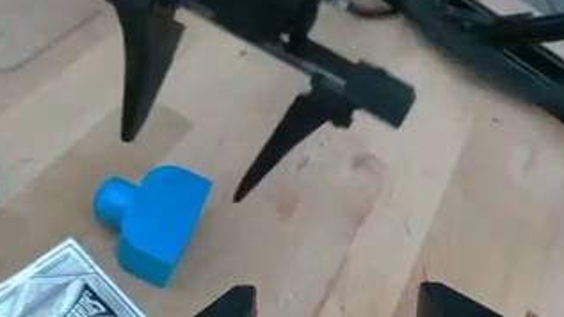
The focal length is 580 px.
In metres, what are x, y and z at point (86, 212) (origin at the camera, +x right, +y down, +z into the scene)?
(-0.117, 0.033, 0.343)

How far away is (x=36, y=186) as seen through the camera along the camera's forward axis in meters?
0.34

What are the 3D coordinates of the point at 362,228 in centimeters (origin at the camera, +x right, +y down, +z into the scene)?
(5.7, 5.1, 41.2)

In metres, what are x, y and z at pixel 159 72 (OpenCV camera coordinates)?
(-0.066, -0.046, 0.314)

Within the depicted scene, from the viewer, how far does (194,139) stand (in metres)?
0.41

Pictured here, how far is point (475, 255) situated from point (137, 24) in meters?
0.30

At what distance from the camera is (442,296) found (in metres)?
0.10

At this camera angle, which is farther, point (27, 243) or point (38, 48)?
point (38, 48)

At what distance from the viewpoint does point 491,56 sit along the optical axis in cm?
58.9

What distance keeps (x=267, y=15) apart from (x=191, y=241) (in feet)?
0.56

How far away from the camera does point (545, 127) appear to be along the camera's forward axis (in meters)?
0.58

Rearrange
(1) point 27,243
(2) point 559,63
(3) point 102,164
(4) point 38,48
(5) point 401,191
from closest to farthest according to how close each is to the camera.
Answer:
(1) point 27,243
(3) point 102,164
(4) point 38,48
(5) point 401,191
(2) point 559,63

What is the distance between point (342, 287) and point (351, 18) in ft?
0.95

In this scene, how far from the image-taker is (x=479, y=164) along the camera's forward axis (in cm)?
50.3

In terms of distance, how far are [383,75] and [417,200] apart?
20.0cm

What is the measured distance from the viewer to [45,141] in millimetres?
363

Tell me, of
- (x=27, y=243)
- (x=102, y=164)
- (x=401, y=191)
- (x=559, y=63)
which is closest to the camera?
(x=27, y=243)

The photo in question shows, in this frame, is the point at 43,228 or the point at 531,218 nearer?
the point at 43,228

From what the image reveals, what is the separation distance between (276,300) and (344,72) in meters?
0.15

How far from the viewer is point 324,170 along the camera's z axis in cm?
43.4

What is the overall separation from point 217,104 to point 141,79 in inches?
5.15

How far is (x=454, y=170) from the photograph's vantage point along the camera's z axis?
19.19 inches

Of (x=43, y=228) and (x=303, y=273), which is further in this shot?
(x=303, y=273)
